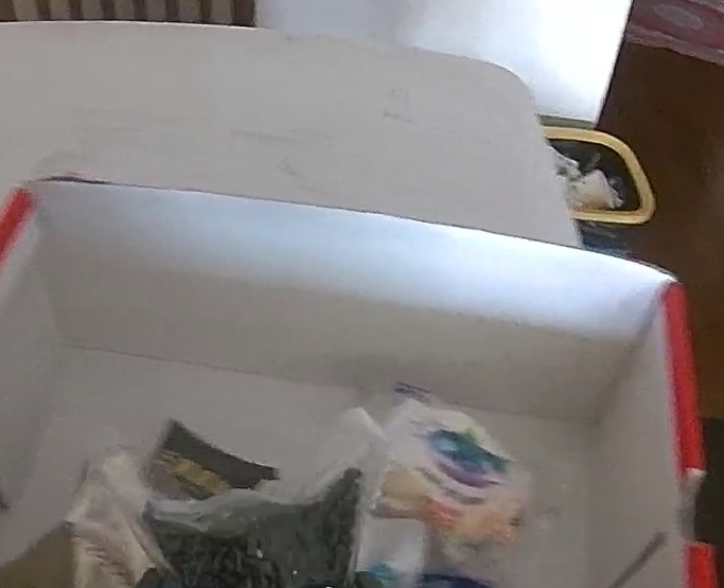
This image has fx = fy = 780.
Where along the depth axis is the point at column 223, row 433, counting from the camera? roughly 36.1 centimetres
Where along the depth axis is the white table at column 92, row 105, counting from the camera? roughly 54.2 centimetres
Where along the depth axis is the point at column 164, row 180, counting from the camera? roughly 48.7 centimetres
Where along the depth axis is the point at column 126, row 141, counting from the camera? roughly 51.4 centimetres
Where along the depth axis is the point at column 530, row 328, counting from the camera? roughly 34.0 centimetres
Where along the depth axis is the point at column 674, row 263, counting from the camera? roughly 165.6 centimetres
